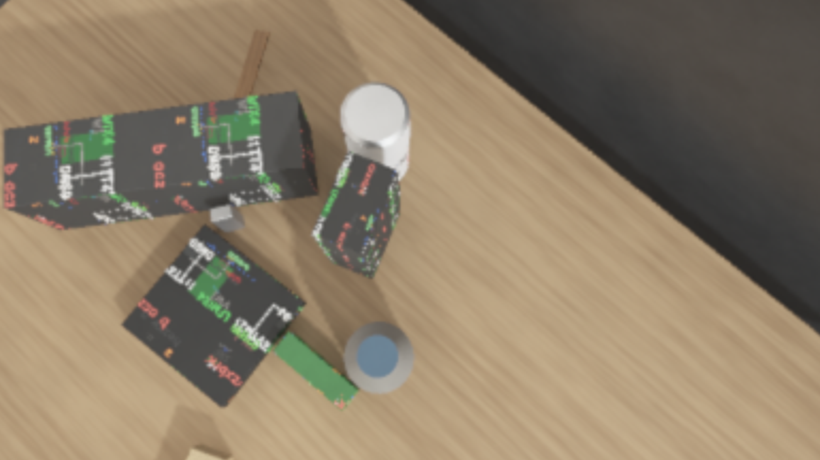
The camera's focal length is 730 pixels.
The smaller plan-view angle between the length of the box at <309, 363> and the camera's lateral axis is 39 deg.
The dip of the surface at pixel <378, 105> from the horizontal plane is 0 deg.
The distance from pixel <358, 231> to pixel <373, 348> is 8.8 centimetres.
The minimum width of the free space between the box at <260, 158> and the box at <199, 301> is 1.6 centimetres.
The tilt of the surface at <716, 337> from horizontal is 0 deg.
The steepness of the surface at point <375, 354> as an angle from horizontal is 0 deg.
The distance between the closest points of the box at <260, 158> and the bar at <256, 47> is 1.5 centimetres.
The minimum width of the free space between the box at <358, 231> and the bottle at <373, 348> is 4.1 centimetres.
